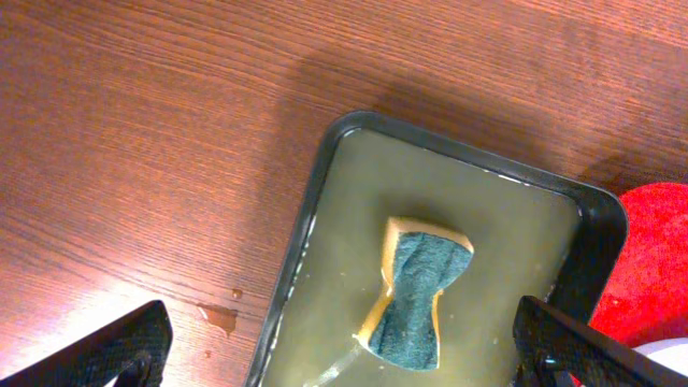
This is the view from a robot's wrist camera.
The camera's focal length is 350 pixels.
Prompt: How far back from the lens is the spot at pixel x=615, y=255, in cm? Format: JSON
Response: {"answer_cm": 20.2}

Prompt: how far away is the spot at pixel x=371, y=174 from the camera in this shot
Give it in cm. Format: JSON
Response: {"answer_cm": 24.0}

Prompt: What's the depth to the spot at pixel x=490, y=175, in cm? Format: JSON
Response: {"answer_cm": 23.7}

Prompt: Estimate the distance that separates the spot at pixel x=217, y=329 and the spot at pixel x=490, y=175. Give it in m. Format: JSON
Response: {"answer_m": 0.228}

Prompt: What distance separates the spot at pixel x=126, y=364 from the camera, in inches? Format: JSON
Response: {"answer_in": 3.0}

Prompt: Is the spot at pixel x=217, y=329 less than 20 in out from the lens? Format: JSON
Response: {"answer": true}

